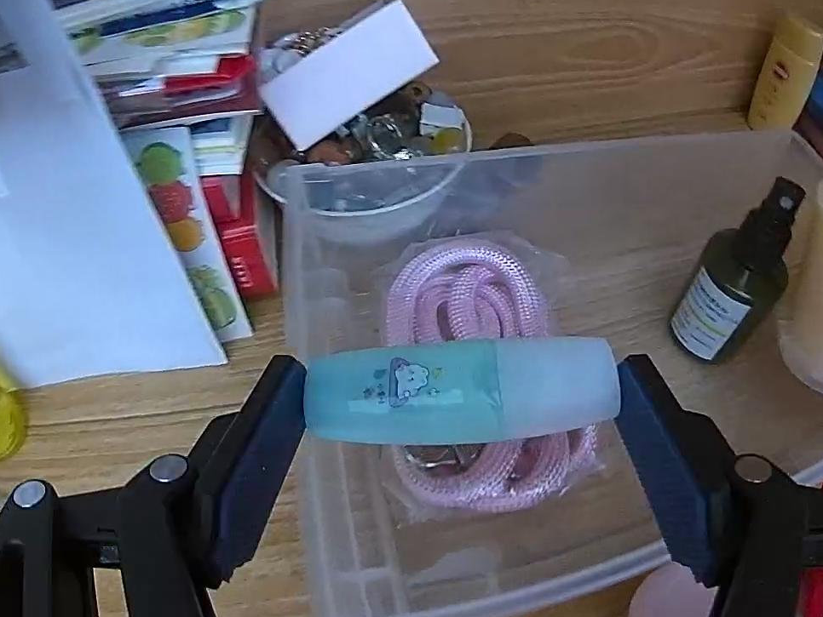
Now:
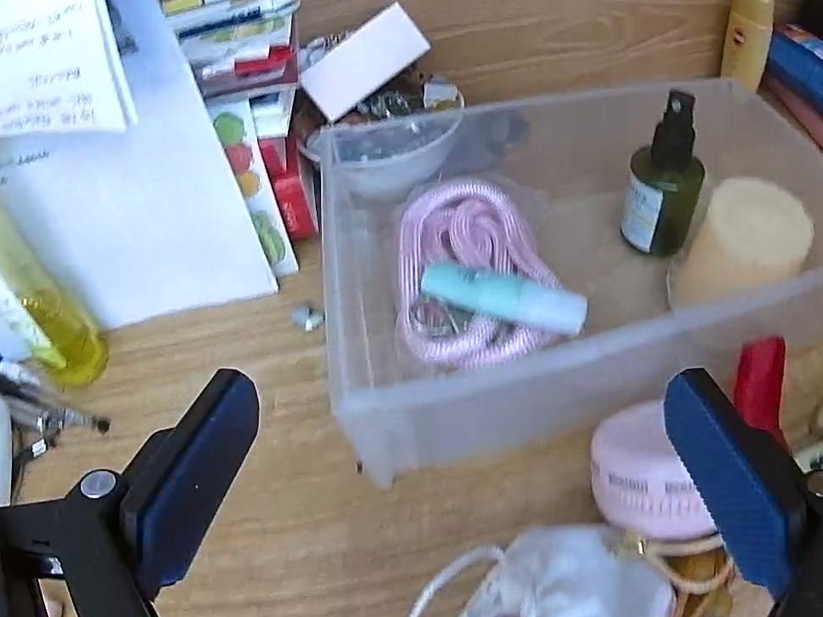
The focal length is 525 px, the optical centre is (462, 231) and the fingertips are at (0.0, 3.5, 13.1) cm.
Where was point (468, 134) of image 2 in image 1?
[472, 176]
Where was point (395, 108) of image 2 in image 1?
[384, 136]
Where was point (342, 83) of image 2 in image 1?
[318, 102]
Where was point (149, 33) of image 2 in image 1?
[37, 42]
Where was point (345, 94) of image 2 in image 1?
[319, 119]
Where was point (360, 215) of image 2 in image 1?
[334, 276]
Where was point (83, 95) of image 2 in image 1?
out of view
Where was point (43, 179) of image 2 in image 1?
out of view
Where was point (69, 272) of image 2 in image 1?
out of view
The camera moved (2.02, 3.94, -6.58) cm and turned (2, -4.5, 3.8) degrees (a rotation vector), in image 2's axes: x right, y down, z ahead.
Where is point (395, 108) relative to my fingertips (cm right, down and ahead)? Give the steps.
Match in image 1: (384, 136)
Lens distortion: small
With the camera's turn undone = (384, 136) rotated by (-2, 4.5, -3.8) degrees = (421, 160)
Shift in y = 160 - 108 = 52 px
Pixels from centre = 160 - 231 = -71 px
Depth = (focal length * move down - pixels from centre * move ahead) / shift = (525 * 3.94 - (-71) * (-6.58)) / 52 = (2068.5 - 467.18) / 52 = 1601.32 / 52 = 30.8 cm
Right of the camera ~ -4.0 cm
Down from the camera ~ -7.4 cm
From the fingertips = (right, down, depth) - fingertips = (-4.0, -7.4, 30.8) - (0.0, 3.5, 13.1) = (-4.0, -10.9, 17.7) cm
Between the fingers? no
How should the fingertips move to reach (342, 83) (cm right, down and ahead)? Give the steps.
Match in image 1: (318, 102)
Lens distortion: small
With the camera's turn undone = (318, 102) rotated by (-2, 4.5, -3.8) degrees = (355, 132)
Shift in y = 132 - 83 = 49 px
Pixels from centre = 132 - 231 = -99 px
Depth = (focal length * move down - pixels from centre * move ahead) / shift = (525 * 3.94 - (-99) * (-6.58)) / 49 = (2068.5 - 651.42) / 49 = 1417.08 / 49 = 28.9 cm
Right of the camera ~ -7.0 cm
Down from the camera ~ -8.5 cm
From the fingertips = (right, down, depth) - fingertips = (-7.0, -8.5, 28.9) - (0.0, 3.5, 13.1) = (-7.0, -12.0, 15.8) cm
Between the fingers? no
